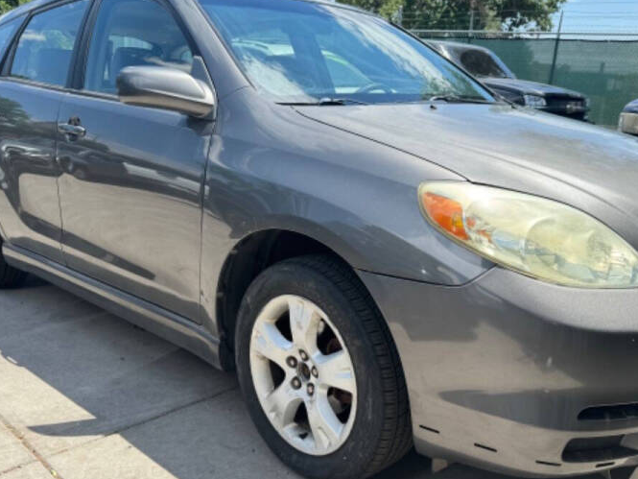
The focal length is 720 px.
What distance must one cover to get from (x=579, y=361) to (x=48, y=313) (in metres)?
3.14

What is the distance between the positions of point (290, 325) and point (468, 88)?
170cm

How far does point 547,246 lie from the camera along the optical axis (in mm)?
1913

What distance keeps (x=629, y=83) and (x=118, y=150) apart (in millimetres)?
16014

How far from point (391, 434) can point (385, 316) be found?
1.25ft

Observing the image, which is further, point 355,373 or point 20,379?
point 20,379

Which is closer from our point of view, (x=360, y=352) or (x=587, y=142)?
(x=360, y=352)

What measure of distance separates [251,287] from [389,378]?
648 mm

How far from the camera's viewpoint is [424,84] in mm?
3241

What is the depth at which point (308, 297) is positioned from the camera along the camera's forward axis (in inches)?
90.1

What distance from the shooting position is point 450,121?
104 inches

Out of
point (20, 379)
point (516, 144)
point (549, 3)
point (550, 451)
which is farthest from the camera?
point (549, 3)

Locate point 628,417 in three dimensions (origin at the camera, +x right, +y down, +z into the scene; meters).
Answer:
(0.83, 0.47, 1.90)

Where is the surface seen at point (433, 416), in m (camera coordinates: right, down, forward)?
(0.33, 0.51, 2.05)

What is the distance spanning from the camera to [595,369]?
1.83 m

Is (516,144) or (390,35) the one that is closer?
(516,144)

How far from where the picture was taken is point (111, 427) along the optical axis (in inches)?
111

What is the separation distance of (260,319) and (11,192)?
6.78 ft

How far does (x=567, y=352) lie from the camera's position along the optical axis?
5.96 ft

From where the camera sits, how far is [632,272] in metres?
1.94

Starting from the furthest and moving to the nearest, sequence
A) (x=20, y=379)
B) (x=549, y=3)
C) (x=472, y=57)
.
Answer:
(x=549, y=3), (x=472, y=57), (x=20, y=379)

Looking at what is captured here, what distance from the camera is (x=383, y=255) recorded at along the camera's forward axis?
2.06 m

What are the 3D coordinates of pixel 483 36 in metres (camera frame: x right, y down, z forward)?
(4.69, -5.78, 20.37)
